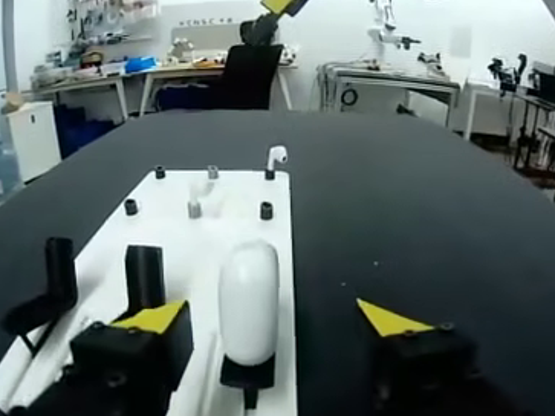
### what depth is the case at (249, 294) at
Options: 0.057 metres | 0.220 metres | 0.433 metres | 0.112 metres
0.112 metres

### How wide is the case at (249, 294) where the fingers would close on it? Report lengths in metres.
0.022 metres

